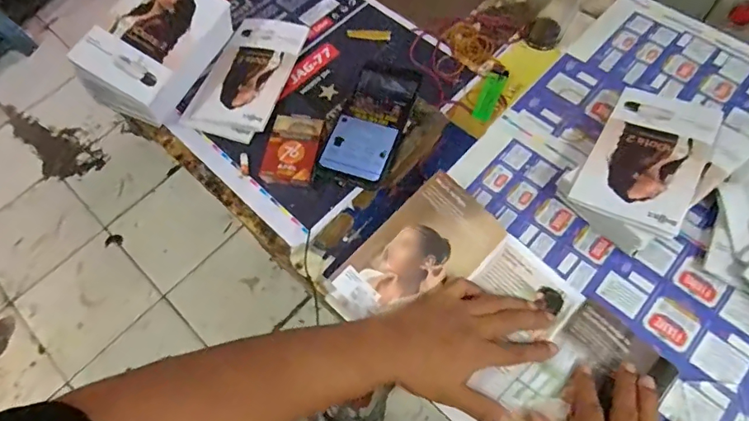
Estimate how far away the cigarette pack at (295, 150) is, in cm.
55.0
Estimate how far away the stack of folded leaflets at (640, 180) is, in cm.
50.1
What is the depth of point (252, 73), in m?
0.61
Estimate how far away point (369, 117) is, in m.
0.52
